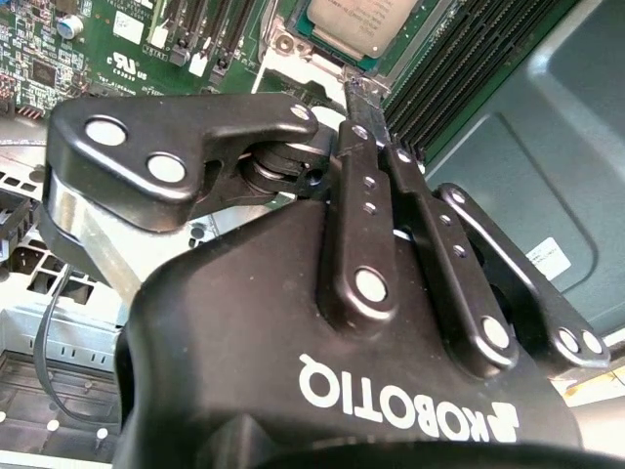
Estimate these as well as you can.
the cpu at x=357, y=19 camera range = 18.1 cm.
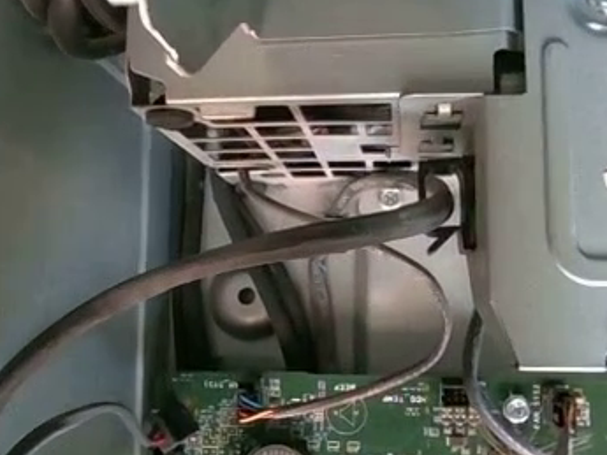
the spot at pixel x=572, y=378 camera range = 20.2 cm.
